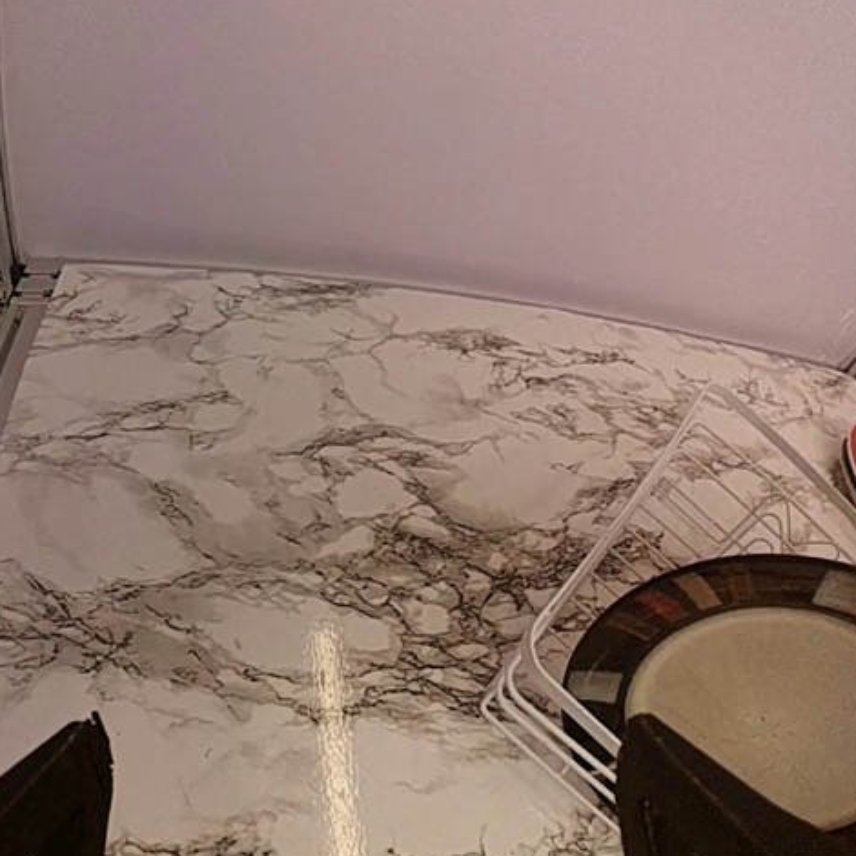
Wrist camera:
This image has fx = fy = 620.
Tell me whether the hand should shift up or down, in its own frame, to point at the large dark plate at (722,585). down
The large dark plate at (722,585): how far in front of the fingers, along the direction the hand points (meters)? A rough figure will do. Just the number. 0.12
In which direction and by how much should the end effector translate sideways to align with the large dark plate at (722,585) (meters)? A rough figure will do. 0.15 to the right
